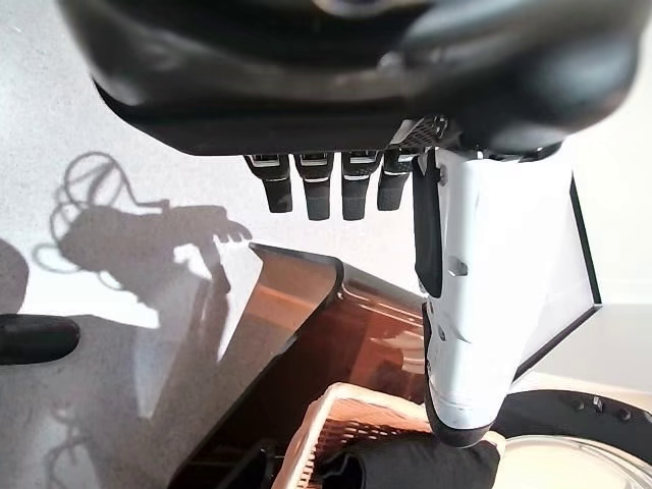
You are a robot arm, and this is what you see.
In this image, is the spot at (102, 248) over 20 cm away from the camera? Yep
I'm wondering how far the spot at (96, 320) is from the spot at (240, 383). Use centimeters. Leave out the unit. 20.3
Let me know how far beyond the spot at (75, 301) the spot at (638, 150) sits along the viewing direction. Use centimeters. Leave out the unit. 59.4
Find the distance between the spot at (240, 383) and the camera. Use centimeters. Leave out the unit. 47.2
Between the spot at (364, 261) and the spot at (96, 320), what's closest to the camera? spot at (96, 320)
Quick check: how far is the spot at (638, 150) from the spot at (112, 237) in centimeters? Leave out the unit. 134.6
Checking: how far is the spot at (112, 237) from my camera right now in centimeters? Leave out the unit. 40.6
